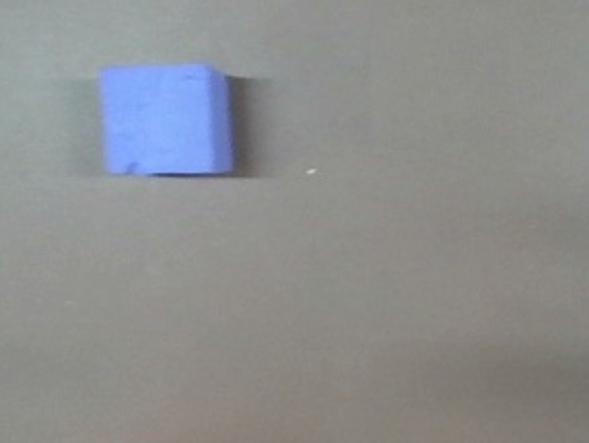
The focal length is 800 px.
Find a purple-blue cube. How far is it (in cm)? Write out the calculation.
Position in the image: (163, 112)
Edges: (164, 67), (167, 174)
Size in the image = sqrt((167 - 164)^2 + (174 - 67)^2) = 107 px
Real size: about 5.8 cm
Distance = focal length * real size / size in the image = 800 * 5.8 / 107 = 43.4 cm
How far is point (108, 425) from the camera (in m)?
0.548
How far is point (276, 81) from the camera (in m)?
0.490
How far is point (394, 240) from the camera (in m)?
0.510
